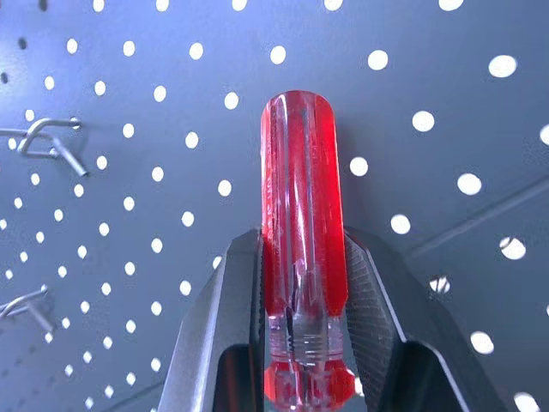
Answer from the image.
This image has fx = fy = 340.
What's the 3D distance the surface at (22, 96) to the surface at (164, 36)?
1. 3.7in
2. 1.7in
1
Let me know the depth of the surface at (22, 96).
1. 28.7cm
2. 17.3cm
2
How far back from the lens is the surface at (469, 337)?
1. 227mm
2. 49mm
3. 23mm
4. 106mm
4
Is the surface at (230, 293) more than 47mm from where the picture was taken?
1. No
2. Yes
2
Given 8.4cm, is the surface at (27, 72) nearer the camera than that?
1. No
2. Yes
1
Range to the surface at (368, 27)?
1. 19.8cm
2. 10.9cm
2
